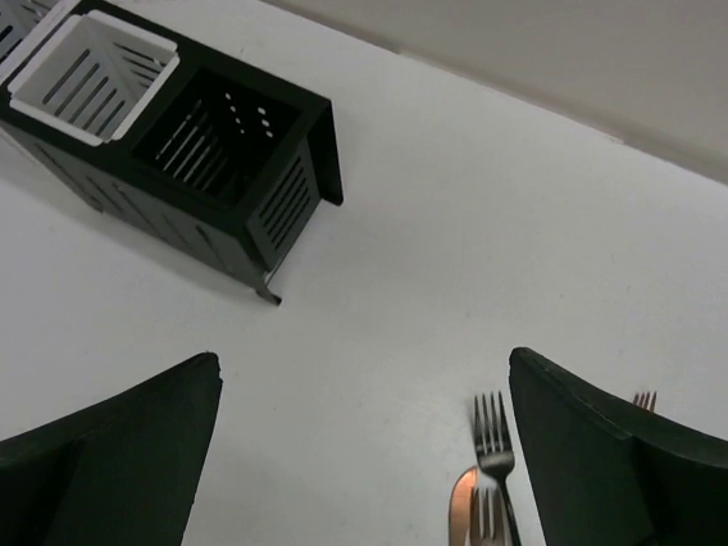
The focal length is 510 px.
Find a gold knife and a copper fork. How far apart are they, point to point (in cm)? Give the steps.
Gold knife: at (463, 490), depth ≈ 36.0 cm
Copper fork: at (486, 510), depth ≈ 35.5 cm
Difference across the image ≈ 2.0 cm
Depth difference = 36.0 - 35.5 = 0.5 cm
Distance = √(difference across the image² + depth difference²) = √(2.0² + 0.5²) = 2.1 cm
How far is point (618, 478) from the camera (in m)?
0.080
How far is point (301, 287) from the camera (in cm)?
40.8
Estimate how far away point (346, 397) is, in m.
0.381
